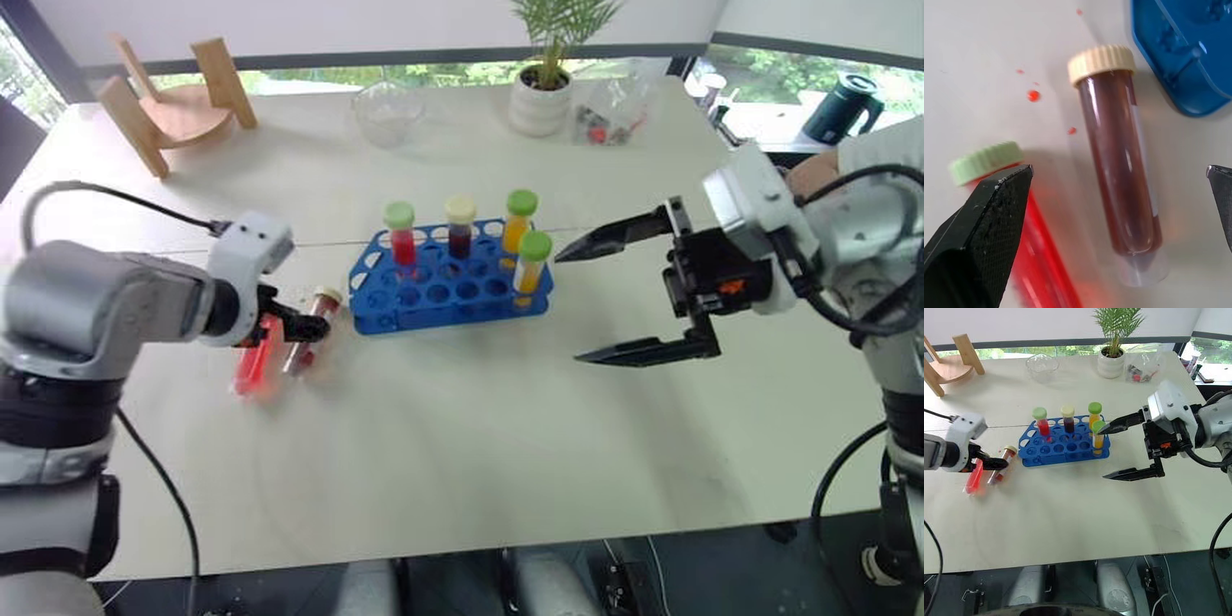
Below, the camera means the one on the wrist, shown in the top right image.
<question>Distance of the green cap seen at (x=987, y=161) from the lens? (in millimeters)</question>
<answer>125 millimeters.</answer>
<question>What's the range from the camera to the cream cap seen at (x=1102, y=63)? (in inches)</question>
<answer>4.9 inches.</answer>
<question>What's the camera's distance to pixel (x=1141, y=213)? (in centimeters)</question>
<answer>12.9 centimeters.</answer>
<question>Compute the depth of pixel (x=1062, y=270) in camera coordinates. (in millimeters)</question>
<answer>137 millimeters.</answer>
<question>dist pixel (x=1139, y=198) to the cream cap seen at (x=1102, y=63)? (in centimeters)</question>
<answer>7.1 centimeters.</answer>
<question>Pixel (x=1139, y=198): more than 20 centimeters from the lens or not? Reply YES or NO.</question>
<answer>NO.</answer>
